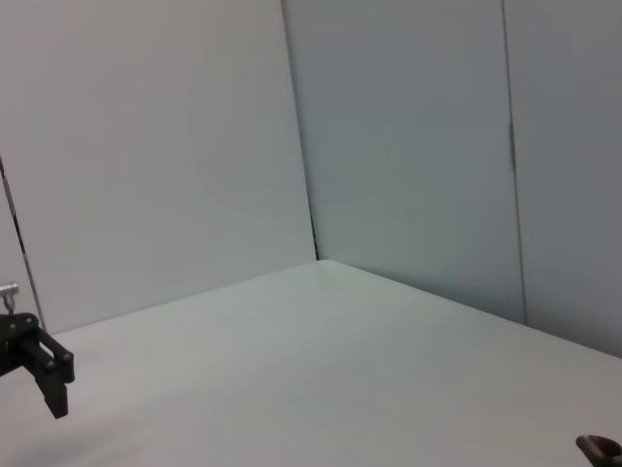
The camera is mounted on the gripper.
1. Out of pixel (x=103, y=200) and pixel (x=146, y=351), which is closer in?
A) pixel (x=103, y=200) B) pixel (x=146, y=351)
B
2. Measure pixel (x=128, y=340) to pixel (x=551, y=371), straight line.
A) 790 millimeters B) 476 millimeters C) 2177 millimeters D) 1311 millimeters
B
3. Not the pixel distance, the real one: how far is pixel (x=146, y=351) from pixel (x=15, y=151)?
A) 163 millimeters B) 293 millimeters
B
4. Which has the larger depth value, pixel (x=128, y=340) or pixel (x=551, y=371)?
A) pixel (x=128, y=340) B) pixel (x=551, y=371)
A
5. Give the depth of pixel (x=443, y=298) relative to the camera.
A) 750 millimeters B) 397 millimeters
A
